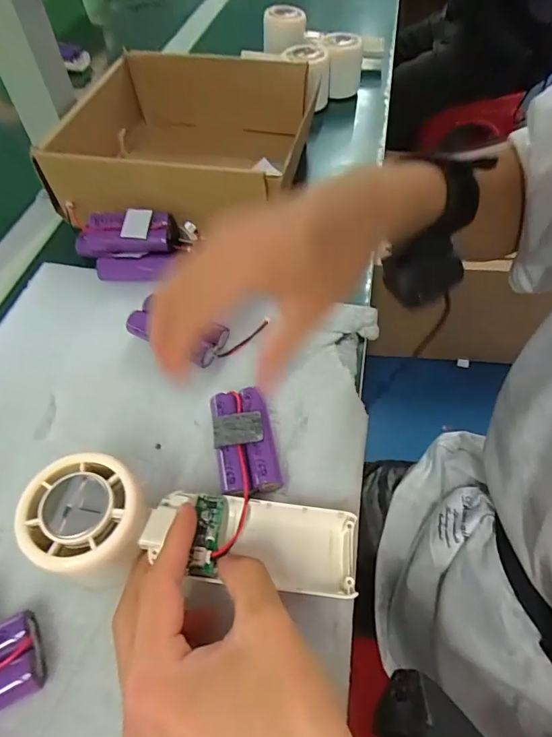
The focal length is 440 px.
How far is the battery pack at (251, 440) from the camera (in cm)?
27.0
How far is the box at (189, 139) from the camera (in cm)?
44.5
